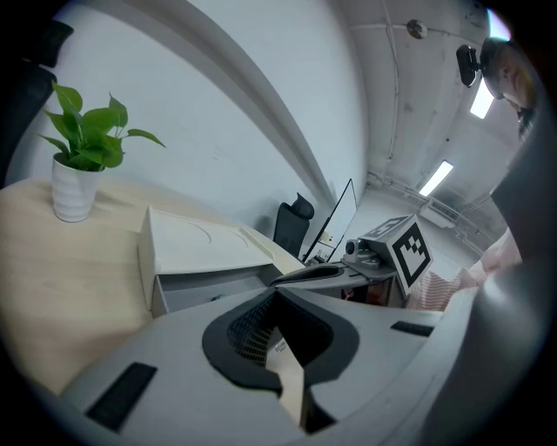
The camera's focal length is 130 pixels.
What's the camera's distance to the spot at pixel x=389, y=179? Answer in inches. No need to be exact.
I'd estimate 115 inches.

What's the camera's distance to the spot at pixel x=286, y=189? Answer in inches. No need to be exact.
I'd estimate 50 inches.

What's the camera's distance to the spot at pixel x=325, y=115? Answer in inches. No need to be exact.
I'd estimate 37 inches.

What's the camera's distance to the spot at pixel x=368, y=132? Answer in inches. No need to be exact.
I'd estimate 80 inches.

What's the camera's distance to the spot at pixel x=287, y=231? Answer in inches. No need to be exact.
I'd estimate 45 inches.

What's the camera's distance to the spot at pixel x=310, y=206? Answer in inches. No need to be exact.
I'd estimate 51 inches.

